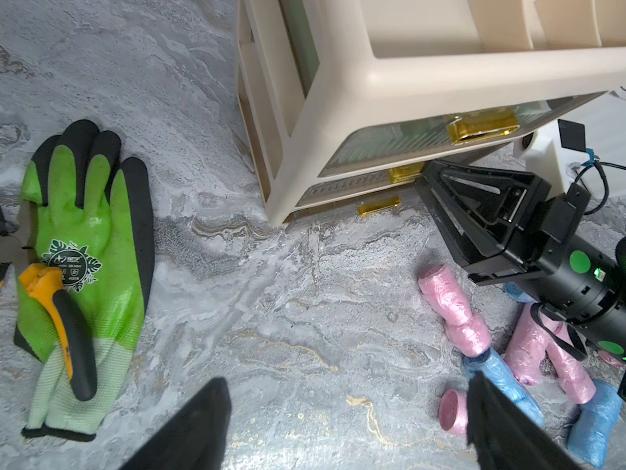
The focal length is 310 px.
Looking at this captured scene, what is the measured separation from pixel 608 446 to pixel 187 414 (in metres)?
0.608

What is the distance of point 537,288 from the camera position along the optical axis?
0.675ft

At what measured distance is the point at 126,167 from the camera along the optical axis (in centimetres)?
29.8

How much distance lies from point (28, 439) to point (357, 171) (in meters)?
0.322

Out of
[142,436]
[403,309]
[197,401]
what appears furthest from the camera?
[403,309]

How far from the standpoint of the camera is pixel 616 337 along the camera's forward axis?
192 millimetres

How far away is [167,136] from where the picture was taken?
0.328 m

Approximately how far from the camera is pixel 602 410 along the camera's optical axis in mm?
371

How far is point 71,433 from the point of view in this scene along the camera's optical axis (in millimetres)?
267

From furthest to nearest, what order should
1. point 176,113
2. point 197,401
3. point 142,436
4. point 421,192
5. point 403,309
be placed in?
point 403,309, point 176,113, point 142,436, point 421,192, point 197,401

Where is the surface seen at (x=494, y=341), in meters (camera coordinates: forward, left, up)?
(0.381, -0.241, -0.132)

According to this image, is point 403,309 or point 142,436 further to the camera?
point 403,309

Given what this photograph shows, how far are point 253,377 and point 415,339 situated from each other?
18.5 centimetres

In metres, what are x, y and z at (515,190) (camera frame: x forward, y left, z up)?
(0.217, -0.157, 0.032)

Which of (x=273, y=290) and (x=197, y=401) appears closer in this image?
(x=197, y=401)

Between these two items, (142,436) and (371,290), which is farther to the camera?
(371,290)

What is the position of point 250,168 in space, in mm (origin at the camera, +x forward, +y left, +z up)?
(342, 66, 68)

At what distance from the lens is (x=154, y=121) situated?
327mm

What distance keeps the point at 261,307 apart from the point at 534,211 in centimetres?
26.1

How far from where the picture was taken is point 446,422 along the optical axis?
33.5 cm

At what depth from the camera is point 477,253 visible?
0.240m

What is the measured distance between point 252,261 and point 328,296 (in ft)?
0.292

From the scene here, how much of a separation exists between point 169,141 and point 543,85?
0.322 metres
